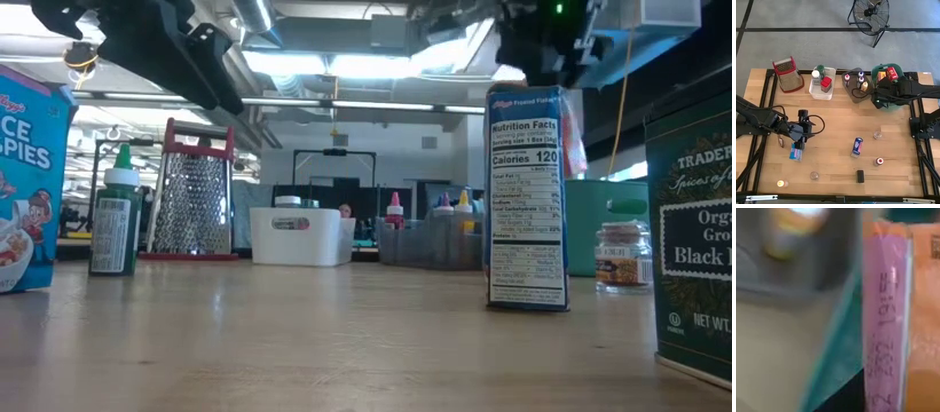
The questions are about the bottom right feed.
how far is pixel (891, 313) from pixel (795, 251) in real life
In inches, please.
About 9.7 in, straight-line.
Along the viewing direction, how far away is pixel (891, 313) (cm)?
8.0 cm from the camera.
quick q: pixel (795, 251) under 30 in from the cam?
Yes.
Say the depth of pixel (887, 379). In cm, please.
Depth: 7.8 cm.
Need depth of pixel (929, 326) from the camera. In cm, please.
Maybe 7.7 cm.
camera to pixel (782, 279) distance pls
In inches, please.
The camera is 13.2 in from pixel (782, 279).
